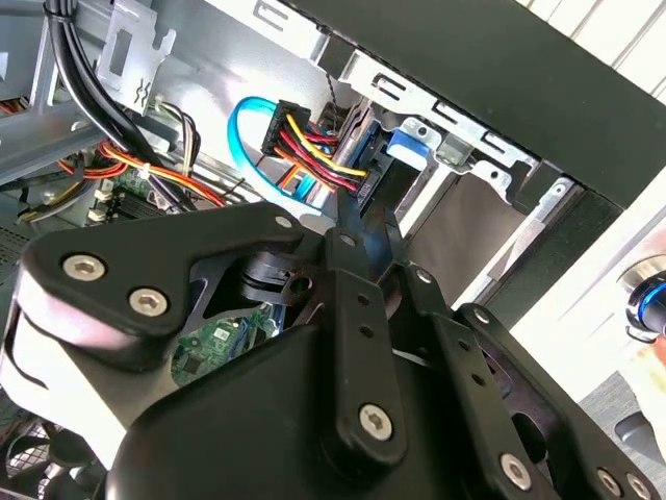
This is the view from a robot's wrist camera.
Distance of pixel (568, 439) from the lens? No need to be exact. Reply in plain English. 9 centimeters or so.
How far apart are pixel (482, 399) and the red-yellow-black power lead near (317, 151) in real space, point to point? No need to be exact. Reply in plain English. It's about 12 centimeters.
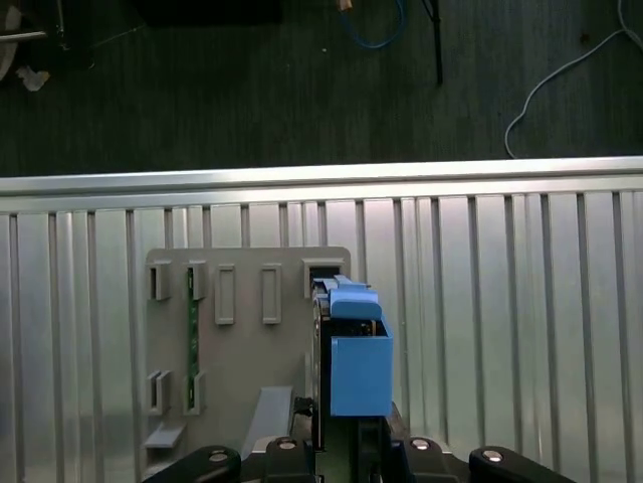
Distance of the disk near (359, 373) from the lens? No need to be exact. Reply in plain English. 12 centimeters or so.
How far apart are the holder near (242, 352) and the disk near (359, 373) in real space, point to point? No need to be exact. Reply in plain English. It's about 30 centimeters.
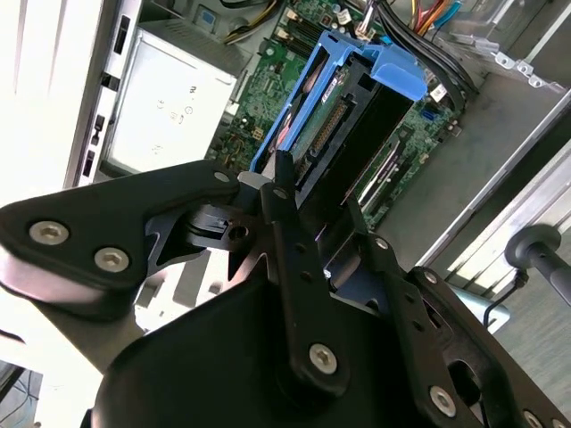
Distance of the blue side rails near (400, 72) from the lens? No need to be exact. Reply in plain English. 12 centimeters or so.
How far apart are pixel (378, 192) and the blue side rails near (400, 72) in real space, point to point? No need to be exact. Reply in plain English. It's about 37 centimeters.
